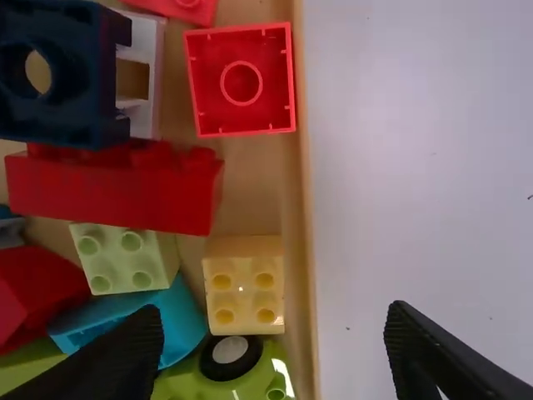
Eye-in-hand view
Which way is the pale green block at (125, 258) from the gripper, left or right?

The answer is left.

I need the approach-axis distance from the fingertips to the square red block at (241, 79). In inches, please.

1.5 inches ahead.

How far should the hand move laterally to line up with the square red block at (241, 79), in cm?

About 1.0 centimeters left.

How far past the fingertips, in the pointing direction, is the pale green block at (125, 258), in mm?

32 millimeters.

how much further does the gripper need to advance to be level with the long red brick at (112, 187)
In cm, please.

Still 2.5 centimeters.

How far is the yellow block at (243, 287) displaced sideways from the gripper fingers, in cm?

From here, 1.2 centimeters left.

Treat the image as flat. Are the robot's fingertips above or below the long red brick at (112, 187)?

The robot's fingertips appear below the long red brick at (112, 187) in the image.

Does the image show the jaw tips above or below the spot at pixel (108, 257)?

In the image, the jaw tips are below the spot at pixel (108, 257).

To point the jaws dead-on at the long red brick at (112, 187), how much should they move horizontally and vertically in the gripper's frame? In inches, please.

It's 2.0 inches left and 1.2 inches up.

